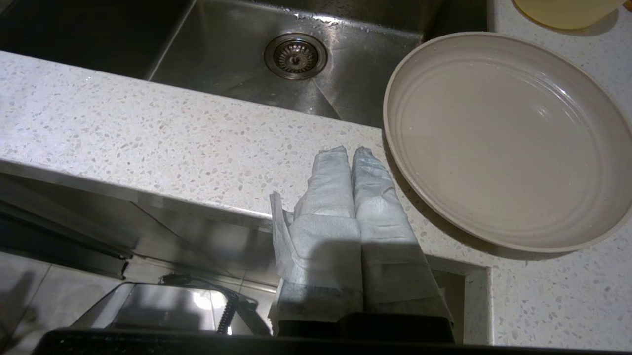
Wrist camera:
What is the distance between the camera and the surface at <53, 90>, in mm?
Around 271 millimetres.

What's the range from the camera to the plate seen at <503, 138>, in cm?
27.1 centimetres from the camera.

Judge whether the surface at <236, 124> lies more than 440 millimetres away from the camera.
No.

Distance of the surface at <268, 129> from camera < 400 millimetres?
Yes.

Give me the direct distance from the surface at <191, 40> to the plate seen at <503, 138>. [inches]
Roughly 22.3 inches in a straight line.

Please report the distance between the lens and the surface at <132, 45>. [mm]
The depth is 508 millimetres.

